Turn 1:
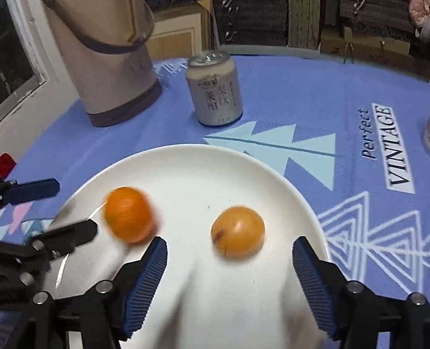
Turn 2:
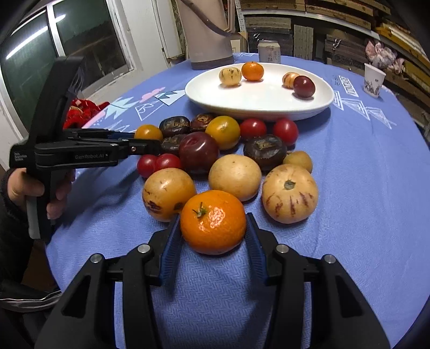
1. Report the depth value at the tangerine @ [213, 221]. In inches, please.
~3.8 inches
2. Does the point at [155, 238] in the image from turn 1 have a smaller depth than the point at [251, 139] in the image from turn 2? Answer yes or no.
Yes
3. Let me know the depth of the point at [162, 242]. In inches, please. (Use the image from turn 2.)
~3.3 inches
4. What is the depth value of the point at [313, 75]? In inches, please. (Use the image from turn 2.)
~9.4 inches
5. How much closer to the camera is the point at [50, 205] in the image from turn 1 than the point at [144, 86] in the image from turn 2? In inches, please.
7.2 inches
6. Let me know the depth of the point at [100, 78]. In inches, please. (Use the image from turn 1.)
~12.6 inches
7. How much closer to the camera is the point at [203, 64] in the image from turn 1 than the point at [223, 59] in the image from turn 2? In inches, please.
7.5 inches
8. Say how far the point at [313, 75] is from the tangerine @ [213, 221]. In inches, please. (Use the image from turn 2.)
~13.2 inches
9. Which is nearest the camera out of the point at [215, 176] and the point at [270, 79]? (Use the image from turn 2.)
The point at [215, 176]
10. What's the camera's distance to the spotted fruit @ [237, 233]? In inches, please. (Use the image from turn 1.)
~6.2 inches
